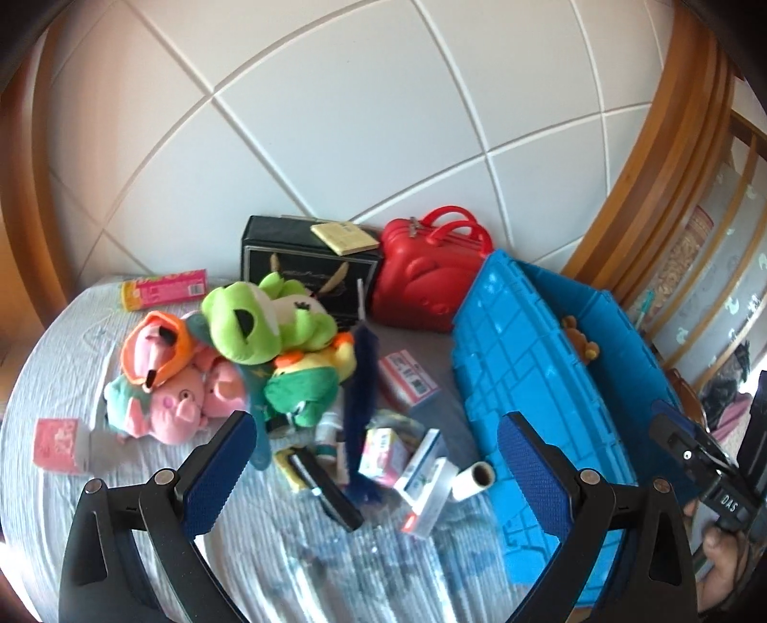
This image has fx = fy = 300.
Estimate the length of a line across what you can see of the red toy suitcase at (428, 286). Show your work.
Real span ≈ 29.2 cm
Opposite edges: (420, 330), (443, 206)
Span in pixels = √((443 - 420)² + (330 - 206)²) = 126 px
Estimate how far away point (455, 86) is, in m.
0.44
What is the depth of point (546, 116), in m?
0.49
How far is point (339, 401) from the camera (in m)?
0.49
